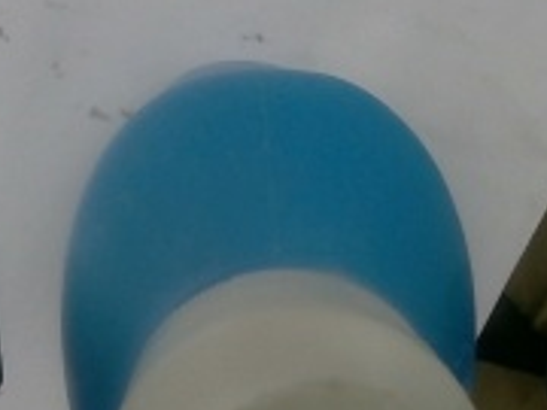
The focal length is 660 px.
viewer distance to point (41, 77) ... 0.224 meters
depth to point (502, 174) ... 0.247 meters
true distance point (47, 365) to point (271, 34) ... 0.149 meters
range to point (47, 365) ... 0.244 meters
